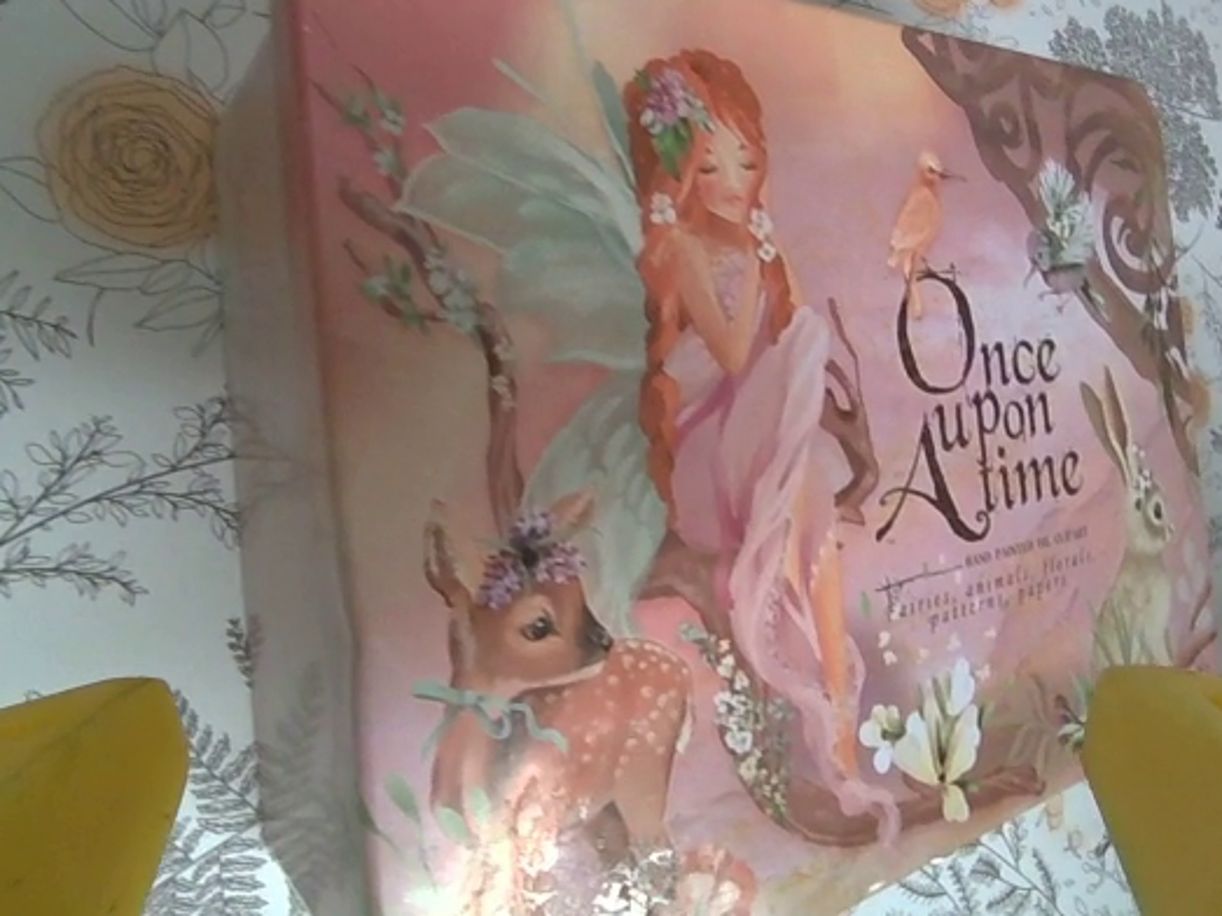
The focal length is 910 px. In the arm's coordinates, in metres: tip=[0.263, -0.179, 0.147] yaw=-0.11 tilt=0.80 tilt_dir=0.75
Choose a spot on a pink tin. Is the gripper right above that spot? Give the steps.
Pink tin: pixel (748, 452)
Spot straight below the gripper: (455, 652)
Gap right in the image ≈ 0.057 m
Gap up in the image ≈ 0.030 m
Image right, in the arm's axes = (cos(yaw), sin(yaw)) = (cos(-0.11), sin(-0.11)) = (0.994, -0.110)
Image up, in the arm's axes = (-sin(yaw), cos(yaw)) = (0.110, 0.994)
Move = gap right · image right + gap up · image up = 0.057 · (0.994, -0.110) + 0.030 · (0.110, 0.994) = (0.060, 0.024) m
New position = tip + move = (0.263, -0.179) + (0.060, 0.024) = (0.323, -0.155) m
Distance to move = √(0.060² + 0.024²) = 0.065 m
Lined up (within 0.02 m)? 0.065 ≥ 0.02, so no
